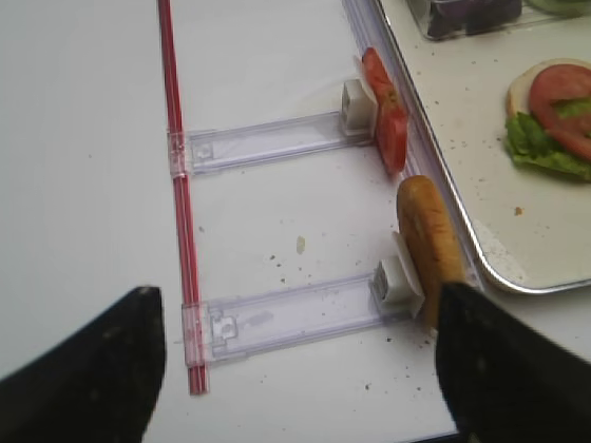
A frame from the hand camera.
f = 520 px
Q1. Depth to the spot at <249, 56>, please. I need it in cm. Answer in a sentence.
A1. The spot at <249, 56> lies at roughly 43.8 centimetres from the camera.

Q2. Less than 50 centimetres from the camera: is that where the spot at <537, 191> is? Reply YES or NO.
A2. YES

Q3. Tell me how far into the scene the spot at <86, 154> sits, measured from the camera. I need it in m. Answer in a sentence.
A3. Measured from the camera, the spot at <86, 154> is 0.395 metres away.

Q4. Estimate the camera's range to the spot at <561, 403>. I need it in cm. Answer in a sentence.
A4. The distance between the lens and the spot at <561, 403> is 7.0 centimetres.

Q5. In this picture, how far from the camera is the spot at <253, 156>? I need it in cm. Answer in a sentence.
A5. The camera is separated from the spot at <253, 156> by 38.9 centimetres.

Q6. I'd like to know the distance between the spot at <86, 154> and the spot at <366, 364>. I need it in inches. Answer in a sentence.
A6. Measured in 3D, the distance from the spot at <86, 154> to the spot at <366, 364> is 10.1 inches.

